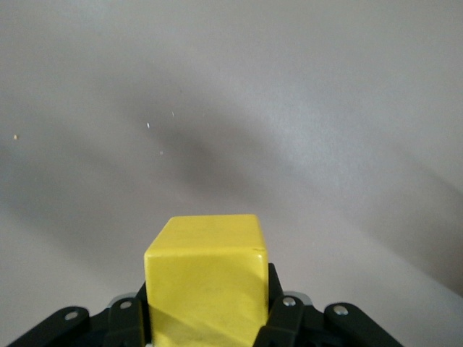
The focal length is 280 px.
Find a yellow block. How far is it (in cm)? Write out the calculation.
Position in the image: (206, 263)
Endpoints: (146, 282), (267, 280)
Apparent size = sqrt((267 - 146)**2 + (282 - 280)**2) = 121 px
Real size ~ 5.1 cm
Depth = focal length * real size / apparent size = 280 * 5.1 / 121 = 11.8 cm
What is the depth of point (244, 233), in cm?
13.4
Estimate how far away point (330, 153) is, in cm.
31.8
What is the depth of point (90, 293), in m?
0.369
